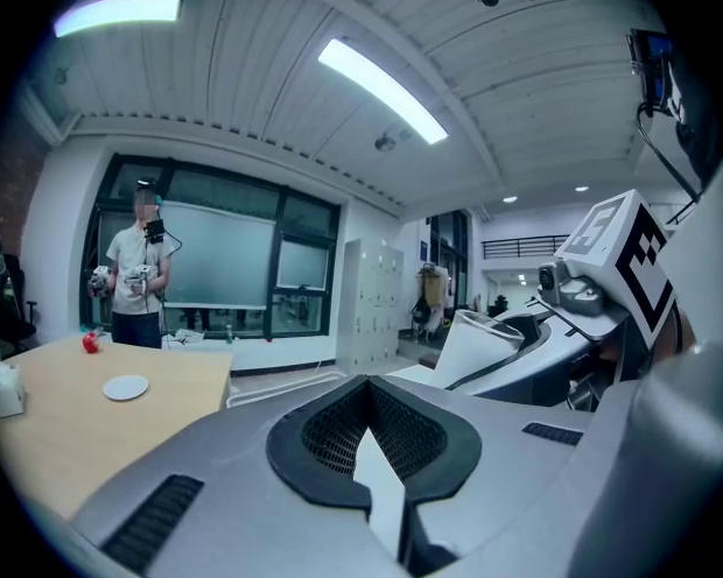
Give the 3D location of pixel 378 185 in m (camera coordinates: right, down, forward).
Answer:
(0.267, -1.675, 2.614)

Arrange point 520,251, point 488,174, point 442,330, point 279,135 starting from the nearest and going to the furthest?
point 279,135
point 488,174
point 442,330
point 520,251

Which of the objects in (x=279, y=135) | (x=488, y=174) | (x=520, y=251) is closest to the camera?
(x=279, y=135)

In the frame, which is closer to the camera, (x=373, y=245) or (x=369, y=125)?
(x=369, y=125)

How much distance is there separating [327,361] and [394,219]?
2.772 m

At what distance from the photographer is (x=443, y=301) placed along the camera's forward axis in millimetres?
3294

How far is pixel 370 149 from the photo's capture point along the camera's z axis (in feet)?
6.043

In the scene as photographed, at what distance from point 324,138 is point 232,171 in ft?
4.302

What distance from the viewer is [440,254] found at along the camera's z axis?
4.928m

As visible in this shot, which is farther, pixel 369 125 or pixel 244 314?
pixel 244 314

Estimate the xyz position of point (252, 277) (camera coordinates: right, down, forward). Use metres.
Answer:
(-1.422, -0.145, 2.101)

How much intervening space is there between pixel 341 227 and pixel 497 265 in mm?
6890

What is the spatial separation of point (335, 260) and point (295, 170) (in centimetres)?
140.8

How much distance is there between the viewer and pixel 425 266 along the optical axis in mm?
3309

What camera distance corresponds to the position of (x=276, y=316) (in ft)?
7.707

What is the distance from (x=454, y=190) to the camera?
2.416 metres

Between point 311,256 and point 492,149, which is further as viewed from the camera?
point 311,256

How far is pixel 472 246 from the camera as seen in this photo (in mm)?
6117

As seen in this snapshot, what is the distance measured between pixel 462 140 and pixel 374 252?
1745 mm

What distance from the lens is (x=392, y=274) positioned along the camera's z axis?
2590mm

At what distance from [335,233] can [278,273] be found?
1.104 metres

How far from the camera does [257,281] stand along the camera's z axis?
7.013 ft

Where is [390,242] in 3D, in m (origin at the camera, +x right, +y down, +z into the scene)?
(0.524, -0.851, 3.164)
